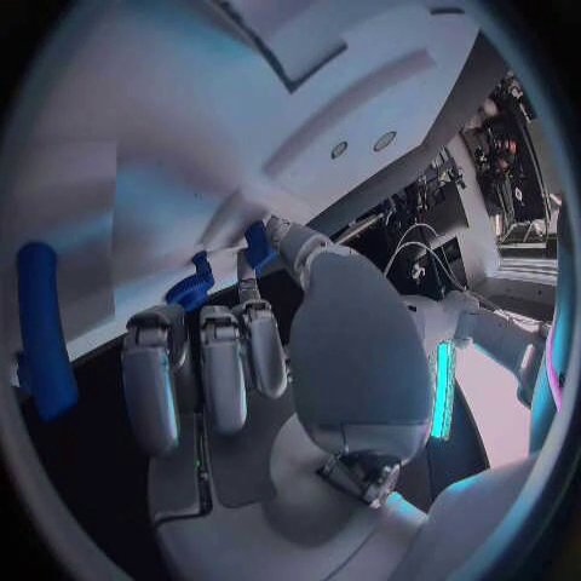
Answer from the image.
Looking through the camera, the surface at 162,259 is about 9.9 centimetres away.
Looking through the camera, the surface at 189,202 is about 7.2 centimetres away.
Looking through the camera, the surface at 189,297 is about 17.1 centimetres away.
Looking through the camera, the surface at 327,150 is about 8.7 centimetres away.
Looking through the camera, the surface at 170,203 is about 6.4 centimetres away.
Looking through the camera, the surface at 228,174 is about 7.3 centimetres away.
